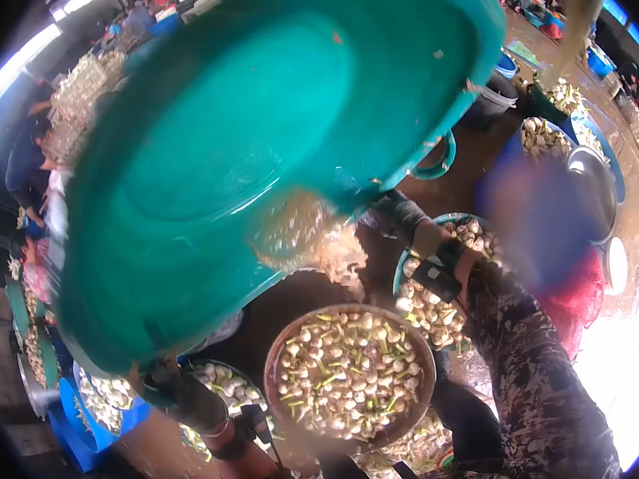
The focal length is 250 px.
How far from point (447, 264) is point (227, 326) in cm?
79.4

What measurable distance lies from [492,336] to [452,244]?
0.487 ft

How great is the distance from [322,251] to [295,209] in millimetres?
123

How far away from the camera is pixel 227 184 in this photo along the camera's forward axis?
398 millimetres

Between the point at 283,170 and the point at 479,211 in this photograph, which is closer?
the point at 283,170

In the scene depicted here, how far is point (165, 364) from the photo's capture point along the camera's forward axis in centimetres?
21.7

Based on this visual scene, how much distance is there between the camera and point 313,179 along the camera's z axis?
489 mm

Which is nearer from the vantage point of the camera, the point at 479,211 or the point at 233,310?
the point at 233,310

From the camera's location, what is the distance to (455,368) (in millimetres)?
869

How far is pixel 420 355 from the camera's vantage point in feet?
2.599

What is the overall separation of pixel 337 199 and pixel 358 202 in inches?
1.80

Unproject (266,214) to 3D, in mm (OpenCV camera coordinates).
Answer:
(-108, -51, 498)

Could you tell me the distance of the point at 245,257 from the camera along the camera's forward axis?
18.82 inches

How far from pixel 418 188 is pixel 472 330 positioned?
94.8 cm

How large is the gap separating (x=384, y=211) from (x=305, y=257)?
201mm

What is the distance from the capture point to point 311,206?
516 mm

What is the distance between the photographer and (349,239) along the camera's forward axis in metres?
0.574

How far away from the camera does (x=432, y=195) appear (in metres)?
1.097

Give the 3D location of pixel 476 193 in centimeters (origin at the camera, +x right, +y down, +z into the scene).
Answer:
(77.2, -23.3, 102.2)

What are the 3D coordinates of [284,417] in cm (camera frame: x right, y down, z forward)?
(-14.5, 70.8, 78.3)
